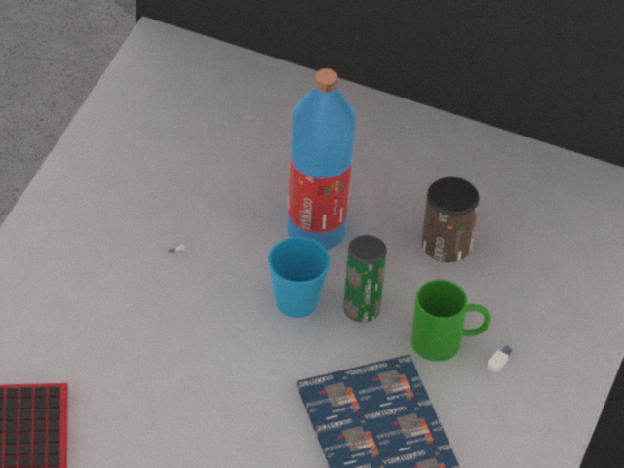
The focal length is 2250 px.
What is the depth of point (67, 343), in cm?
312.0
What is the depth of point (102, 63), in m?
4.714
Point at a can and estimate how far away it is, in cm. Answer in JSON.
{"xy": [449, 219], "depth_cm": 317.3}
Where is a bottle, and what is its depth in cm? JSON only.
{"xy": [321, 163], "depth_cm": 311.2}
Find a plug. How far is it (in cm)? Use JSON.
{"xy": [499, 359], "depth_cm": 311.7}
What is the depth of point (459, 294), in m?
3.102
